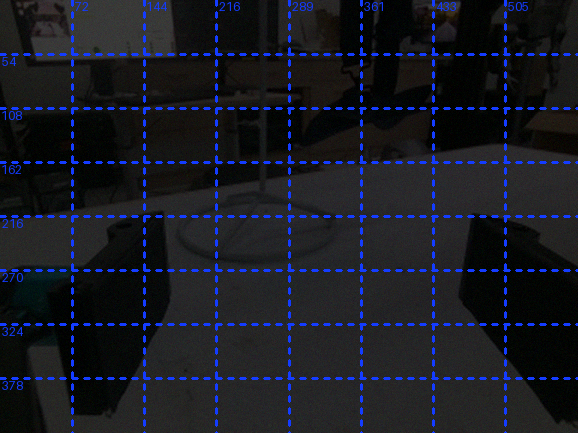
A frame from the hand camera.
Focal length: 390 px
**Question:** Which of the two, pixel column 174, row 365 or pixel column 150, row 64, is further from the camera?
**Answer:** pixel column 150, row 64

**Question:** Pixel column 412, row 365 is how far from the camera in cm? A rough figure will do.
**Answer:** 20

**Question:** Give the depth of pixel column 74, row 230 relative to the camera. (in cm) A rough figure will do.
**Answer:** 37

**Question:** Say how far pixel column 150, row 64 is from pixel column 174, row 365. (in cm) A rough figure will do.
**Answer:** 188

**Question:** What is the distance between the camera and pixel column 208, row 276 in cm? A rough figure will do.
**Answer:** 29

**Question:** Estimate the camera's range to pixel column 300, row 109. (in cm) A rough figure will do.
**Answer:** 237

